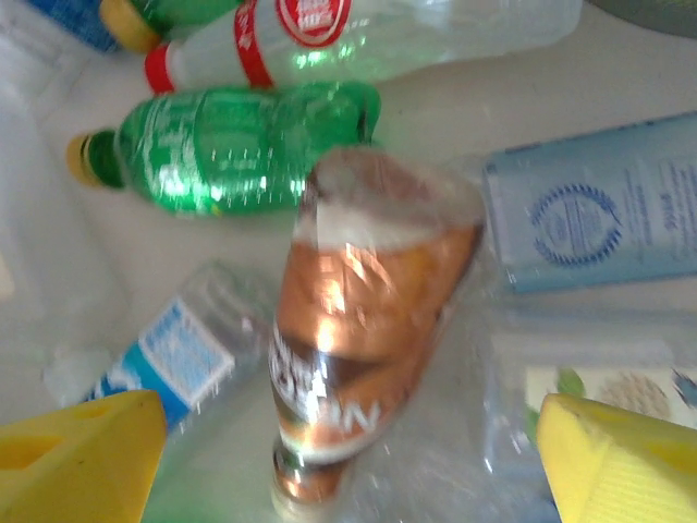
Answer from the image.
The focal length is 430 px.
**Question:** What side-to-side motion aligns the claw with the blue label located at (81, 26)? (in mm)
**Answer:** left: 141 mm

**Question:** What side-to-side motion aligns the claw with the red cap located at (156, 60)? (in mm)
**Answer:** left: 101 mm

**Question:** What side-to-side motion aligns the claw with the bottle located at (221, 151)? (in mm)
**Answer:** left: 53 mm

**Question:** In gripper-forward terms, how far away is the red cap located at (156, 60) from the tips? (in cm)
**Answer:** ~17.1 cm

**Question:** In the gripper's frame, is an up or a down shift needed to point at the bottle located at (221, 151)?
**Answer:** up

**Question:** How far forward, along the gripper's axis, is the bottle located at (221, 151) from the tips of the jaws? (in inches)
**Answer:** ~4.2 in

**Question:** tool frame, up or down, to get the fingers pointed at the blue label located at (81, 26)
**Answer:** up

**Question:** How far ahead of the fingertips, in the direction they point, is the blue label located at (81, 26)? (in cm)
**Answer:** ~18.2 cm

